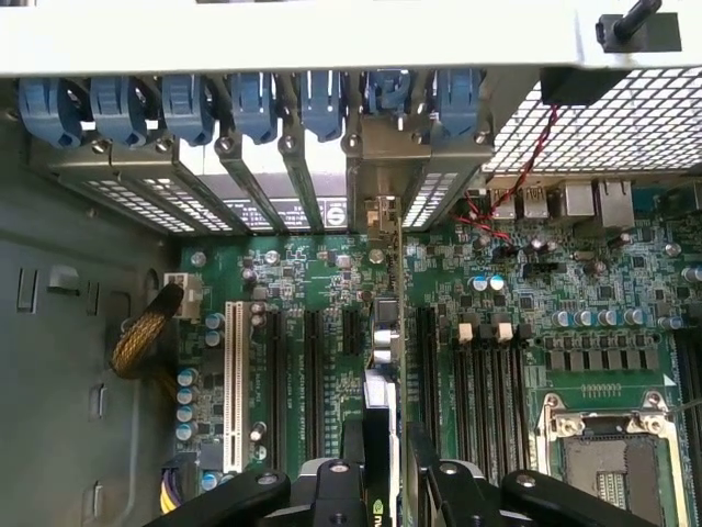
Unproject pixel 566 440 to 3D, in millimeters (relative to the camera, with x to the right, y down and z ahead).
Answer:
(115, 91, 227)

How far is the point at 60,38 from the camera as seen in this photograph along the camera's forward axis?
0.317 feet

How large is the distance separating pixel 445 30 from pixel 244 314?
175 mm

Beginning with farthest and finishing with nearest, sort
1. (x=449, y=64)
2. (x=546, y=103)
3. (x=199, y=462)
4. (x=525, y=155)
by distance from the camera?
1. (x=199, y=462)
2. (x=525, y=155)
3. (x=546, y=103)
4. (x=449, y=64)

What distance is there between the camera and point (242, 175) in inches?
6.08

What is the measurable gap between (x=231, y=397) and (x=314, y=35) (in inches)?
7.24

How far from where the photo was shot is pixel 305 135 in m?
0.136

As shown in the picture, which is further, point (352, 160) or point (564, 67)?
point (352, 160)

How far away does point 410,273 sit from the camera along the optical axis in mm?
244

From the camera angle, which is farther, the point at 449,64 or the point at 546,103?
the point at 546,103

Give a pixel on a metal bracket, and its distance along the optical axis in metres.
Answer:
(378, 210), 0.191 metres

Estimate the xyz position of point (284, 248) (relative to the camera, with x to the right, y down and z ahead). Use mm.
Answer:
(-37, -11, 246)

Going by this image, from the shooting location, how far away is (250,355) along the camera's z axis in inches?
9.22

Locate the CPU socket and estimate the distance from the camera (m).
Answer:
[609,457], 0.227 m

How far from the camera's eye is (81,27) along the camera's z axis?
9.7 cm

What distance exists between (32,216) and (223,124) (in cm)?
7.0

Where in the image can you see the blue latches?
(253, 104)

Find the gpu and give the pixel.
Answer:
(378, 439)

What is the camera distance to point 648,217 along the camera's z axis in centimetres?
24.8

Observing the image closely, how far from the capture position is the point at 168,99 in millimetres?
123

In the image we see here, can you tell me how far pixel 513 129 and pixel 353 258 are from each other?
0.111 metres
